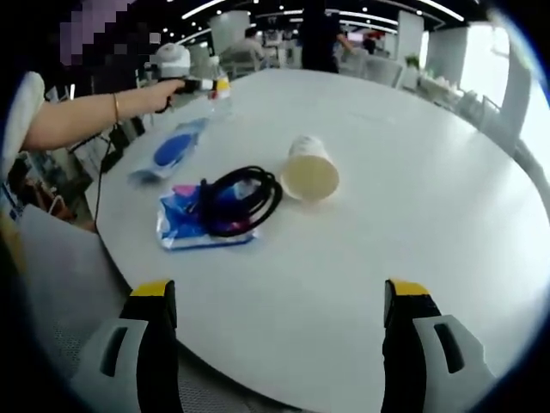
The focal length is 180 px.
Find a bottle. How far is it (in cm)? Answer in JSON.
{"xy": [220, 96], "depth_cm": 37.1}
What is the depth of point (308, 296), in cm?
16.2
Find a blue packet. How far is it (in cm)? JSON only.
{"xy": [178, 146], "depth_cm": 33.8}
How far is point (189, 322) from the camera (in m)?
0.145
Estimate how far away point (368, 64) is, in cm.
97.7
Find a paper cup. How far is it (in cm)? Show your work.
Pixel: (310, 178)
Opposite edges: (286, 161), (339, 180)
Span in the image = sqrt((339 - 286)^2 + (180 - 161)^2) = 56 px
Actual span: about 6.7 cm
Distance from the camera = focal length * actual span / span in the image = 180 * 6.7 / 56 = 21.5 cm
